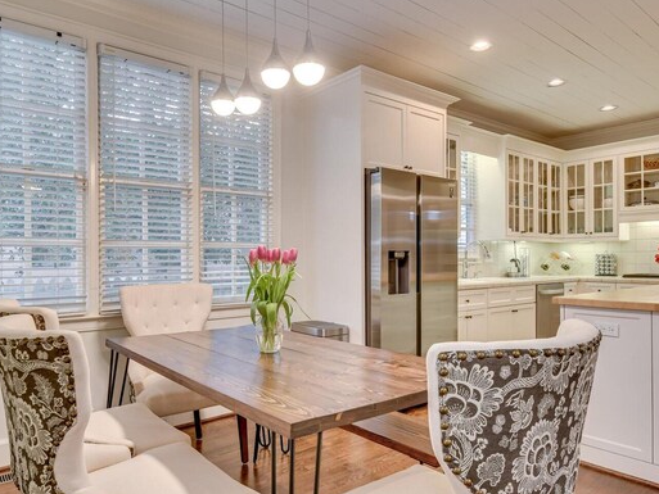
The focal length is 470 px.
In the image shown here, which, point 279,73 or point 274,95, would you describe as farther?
point 274,95

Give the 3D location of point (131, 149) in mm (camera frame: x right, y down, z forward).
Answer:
(-1326, -654, 3094)

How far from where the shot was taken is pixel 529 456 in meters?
0.96

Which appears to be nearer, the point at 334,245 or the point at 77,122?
the point at 77,122

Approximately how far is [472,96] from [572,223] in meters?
2.49

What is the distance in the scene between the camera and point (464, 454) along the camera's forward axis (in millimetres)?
905

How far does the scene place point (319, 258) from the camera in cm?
394

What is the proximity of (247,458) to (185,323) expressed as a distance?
952 mm

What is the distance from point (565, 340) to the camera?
0.97m

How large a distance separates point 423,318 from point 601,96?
315 centimetres

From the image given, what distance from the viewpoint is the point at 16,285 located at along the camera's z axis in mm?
2649

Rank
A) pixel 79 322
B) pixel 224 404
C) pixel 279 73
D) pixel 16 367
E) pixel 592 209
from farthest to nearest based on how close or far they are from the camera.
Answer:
pixel 592 209, pixel 79 322, pixel 279 73, pixel 224 404, pixel 16 367

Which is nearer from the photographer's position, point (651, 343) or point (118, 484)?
point (118, 484)

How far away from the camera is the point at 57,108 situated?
110 inches

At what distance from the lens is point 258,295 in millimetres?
1958

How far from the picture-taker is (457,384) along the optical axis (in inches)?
34.8

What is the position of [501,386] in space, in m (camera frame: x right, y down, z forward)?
(0.32, 0.26, 0.90)

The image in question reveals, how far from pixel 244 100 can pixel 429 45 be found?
2000 mm

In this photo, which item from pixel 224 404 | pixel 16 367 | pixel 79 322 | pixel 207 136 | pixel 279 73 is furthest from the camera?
pixel 207 136

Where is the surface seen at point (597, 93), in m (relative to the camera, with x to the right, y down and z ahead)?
(2.69, -1.55, 4.82)

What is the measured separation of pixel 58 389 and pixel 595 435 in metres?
2.73

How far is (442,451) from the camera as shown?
91cm

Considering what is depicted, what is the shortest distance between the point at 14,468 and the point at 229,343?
39.7 inches
